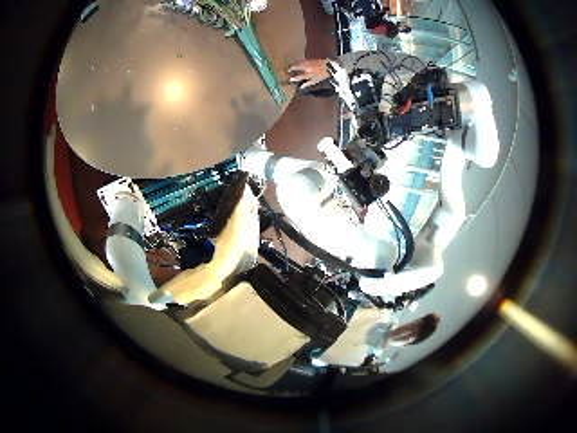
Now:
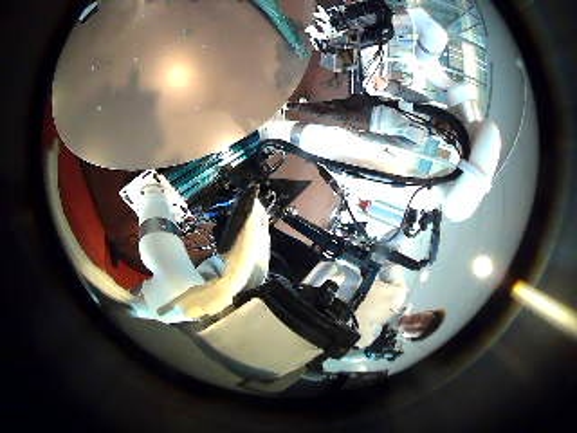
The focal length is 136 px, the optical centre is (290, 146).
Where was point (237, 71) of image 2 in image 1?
[219, 99]
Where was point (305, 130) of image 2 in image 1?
[279, 163]
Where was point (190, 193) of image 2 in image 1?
[161, 210]
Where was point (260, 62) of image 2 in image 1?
[243, 93]
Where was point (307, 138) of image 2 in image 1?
[280, 170]
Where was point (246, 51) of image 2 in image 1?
[230, 82]
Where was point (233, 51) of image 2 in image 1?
[218, 80]
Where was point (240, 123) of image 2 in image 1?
[216, 149]
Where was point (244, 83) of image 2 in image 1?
[224, 112]
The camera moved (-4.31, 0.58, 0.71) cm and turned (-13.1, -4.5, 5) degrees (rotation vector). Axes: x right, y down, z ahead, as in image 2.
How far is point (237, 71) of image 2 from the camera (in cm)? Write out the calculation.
In image 1: (219, 99)
Lens distortion: too large to triangulate
Depth by eye: about 28.6 cm
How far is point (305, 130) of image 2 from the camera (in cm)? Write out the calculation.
In image 1: (279, 163)
Lens distortion: small
Corrected for the turn = (279, 163) rotated by (13.1, 4.5, -5) degrees = (290, 132)
Parallax in x = 290 - 305 = -15 px
Pixels from centre = 290 - 290 = 0 px
Depth = (focal length * move right - pixels from centre * move ahead) / parallax = (136 * (-4.31) - 0 * 0.71) / (-15) = (-586.16 - 0) / (-15) = -586.16 / (-15) = 39.1 cm
